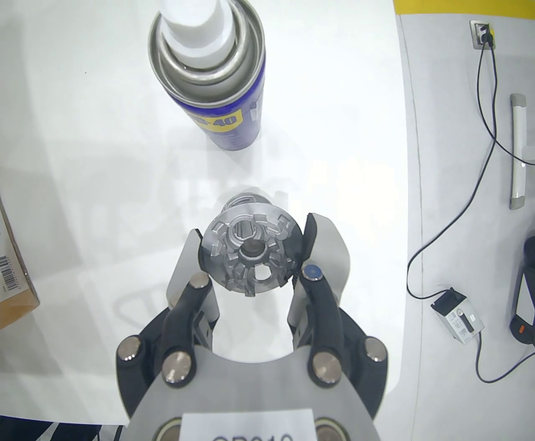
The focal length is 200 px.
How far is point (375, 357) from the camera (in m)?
0.064
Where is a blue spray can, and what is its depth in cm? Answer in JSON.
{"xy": [207, 49], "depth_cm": 6.0}
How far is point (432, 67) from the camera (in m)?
0.710
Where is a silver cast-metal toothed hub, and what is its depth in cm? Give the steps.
Pixel: (251, 245)
Endpoints: (223, 286), (281, 209)
Apparent span = √((281 − 223)² + (286 − 209)²) = 96 px
Actual span ≈ 5.1 cm
Depth = focal length × actual span / apparent span = 200 × 5.1 / 96 = 10.6 cm
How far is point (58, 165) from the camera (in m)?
0.169
